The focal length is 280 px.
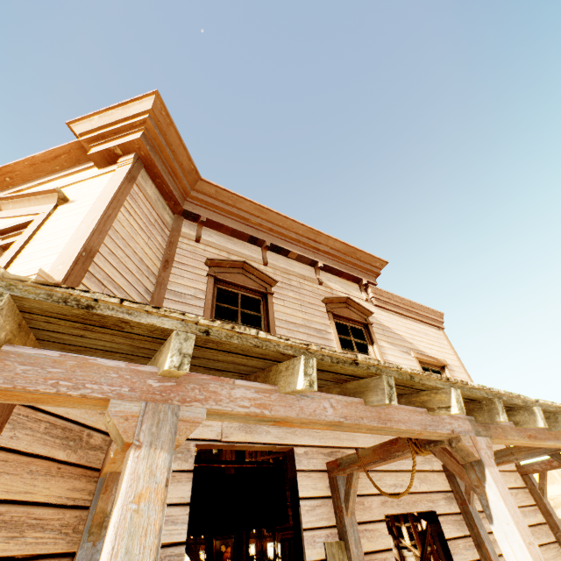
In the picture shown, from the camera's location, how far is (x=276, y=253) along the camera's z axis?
6242 mm

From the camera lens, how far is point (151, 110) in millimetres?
4441

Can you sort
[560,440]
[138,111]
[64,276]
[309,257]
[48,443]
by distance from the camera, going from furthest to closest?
[309,257] > [138,111] > [560,440] > [64,276] > [48,443]

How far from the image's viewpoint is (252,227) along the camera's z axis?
598 centimetres

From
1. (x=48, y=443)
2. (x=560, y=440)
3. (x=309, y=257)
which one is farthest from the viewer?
(x=309, y=257)

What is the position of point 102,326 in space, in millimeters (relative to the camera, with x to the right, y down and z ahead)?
(-841, 218, 1329)

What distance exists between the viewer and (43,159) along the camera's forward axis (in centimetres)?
477

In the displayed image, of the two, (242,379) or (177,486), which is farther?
(177,486)

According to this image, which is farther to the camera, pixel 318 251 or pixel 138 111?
pixel 318 251

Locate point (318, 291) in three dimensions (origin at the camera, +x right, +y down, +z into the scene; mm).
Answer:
(835, 240, 6141)

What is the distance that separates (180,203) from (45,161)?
2.30 meters

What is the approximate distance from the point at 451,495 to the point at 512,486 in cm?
195

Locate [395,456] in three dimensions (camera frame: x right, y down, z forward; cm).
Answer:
(119, 181, 288)

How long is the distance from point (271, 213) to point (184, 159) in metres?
2.02

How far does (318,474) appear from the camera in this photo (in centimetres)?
354

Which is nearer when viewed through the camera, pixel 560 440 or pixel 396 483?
pixel 560 440

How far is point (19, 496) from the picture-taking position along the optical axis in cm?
191

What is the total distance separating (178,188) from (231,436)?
4.22 meters

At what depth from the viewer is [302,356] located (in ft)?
5.23

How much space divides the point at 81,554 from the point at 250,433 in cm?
176

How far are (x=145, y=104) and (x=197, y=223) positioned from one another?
6.72 ft

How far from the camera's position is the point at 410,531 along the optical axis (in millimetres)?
6789

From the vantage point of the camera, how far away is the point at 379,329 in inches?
253
